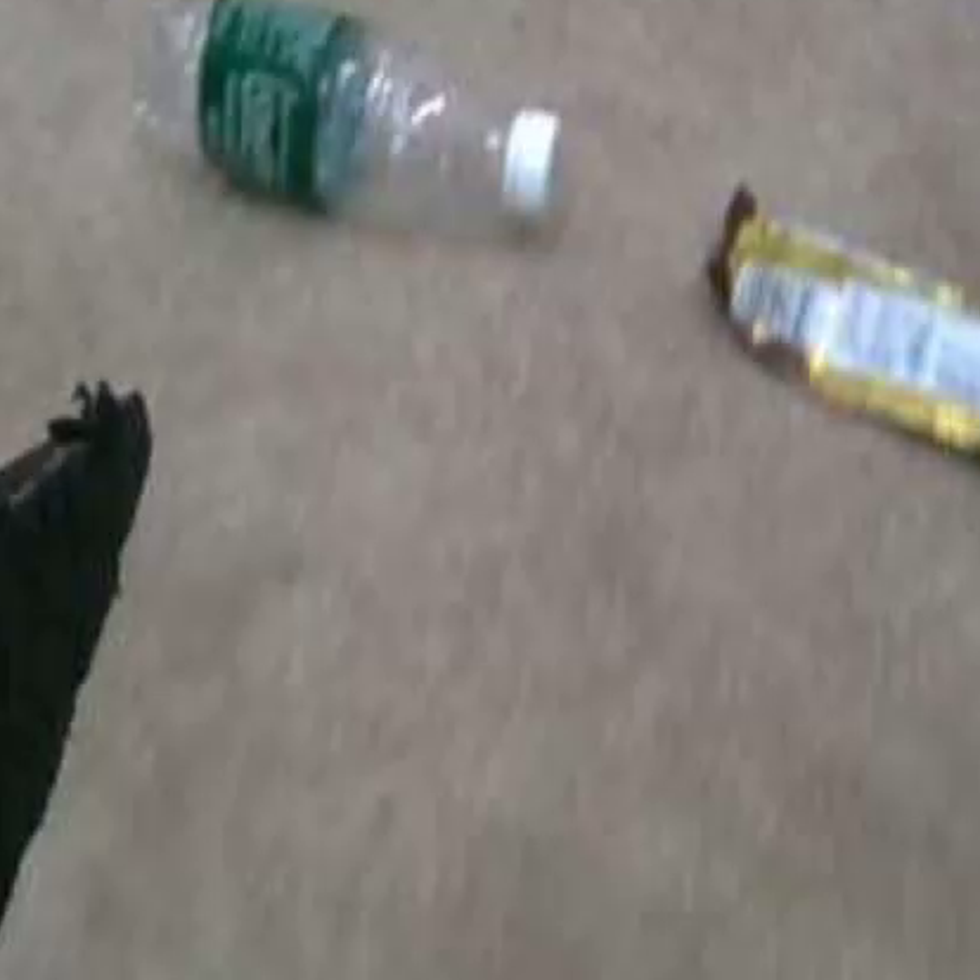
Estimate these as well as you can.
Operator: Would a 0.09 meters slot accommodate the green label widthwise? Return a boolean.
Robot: true
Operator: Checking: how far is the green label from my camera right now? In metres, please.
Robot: 0.462
